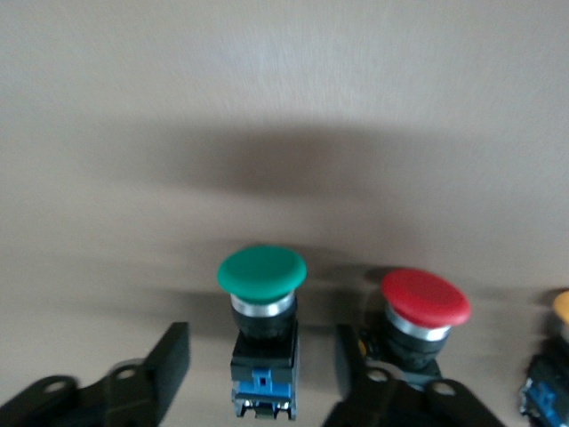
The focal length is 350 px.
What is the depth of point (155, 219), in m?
0.17
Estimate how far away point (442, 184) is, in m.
0.16
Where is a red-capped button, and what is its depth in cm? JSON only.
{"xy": [421, 297], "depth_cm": 15.2}
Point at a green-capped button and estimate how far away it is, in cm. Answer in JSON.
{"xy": [260, 275], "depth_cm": 14.7}
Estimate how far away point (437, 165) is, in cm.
15.8
